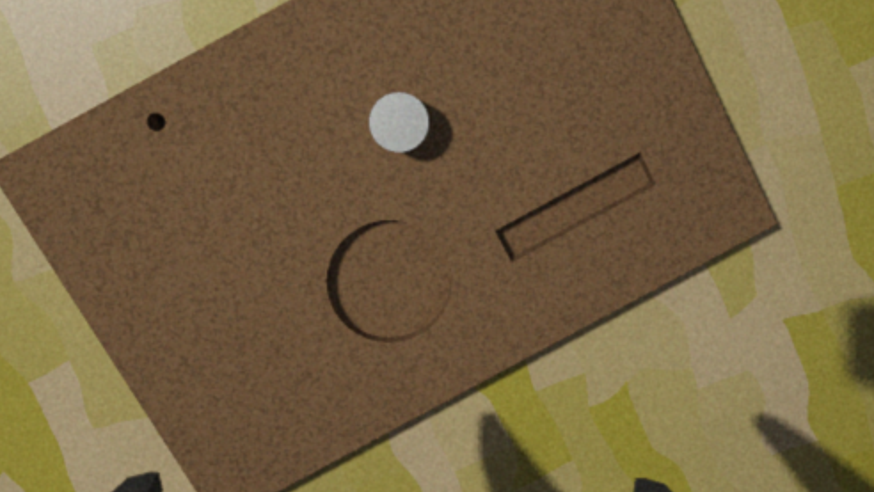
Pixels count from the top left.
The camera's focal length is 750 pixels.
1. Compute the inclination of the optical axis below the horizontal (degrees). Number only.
79
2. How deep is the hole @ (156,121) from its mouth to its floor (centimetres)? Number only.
1.0
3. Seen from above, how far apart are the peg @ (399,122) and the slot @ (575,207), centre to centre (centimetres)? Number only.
6.0
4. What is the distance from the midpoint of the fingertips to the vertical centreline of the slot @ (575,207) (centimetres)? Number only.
6.2
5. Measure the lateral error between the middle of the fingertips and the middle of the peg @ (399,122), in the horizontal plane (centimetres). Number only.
5.7
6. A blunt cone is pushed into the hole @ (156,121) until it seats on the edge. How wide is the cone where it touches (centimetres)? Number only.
0.6
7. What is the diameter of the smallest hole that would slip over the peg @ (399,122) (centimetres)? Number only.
1.6
